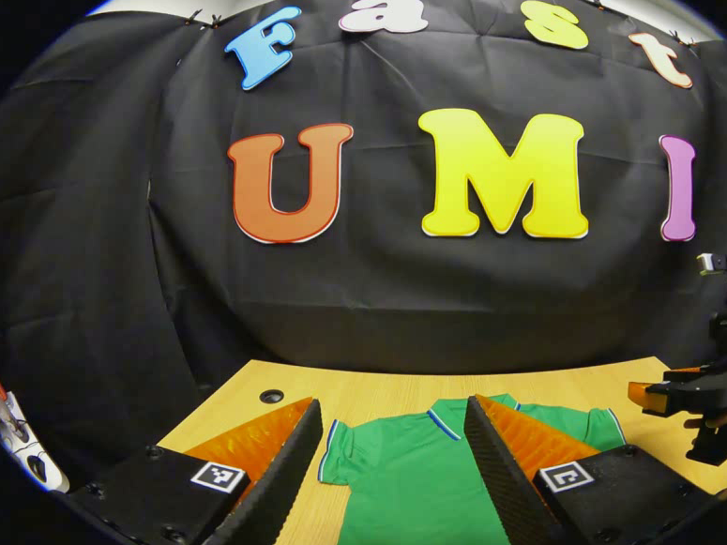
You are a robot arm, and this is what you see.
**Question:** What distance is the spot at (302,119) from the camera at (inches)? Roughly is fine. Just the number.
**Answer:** 23

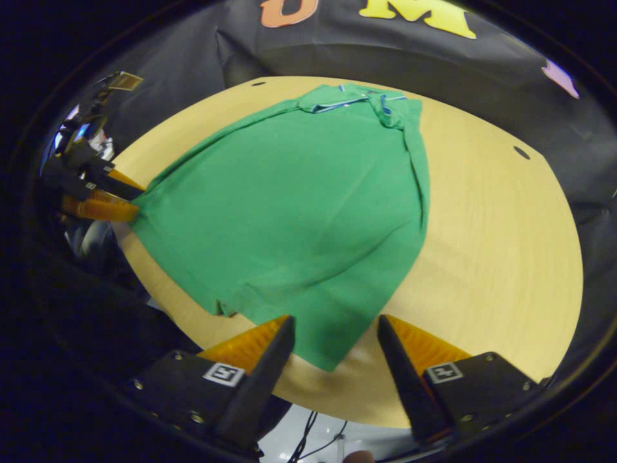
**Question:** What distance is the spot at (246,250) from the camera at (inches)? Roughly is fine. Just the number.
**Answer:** 7

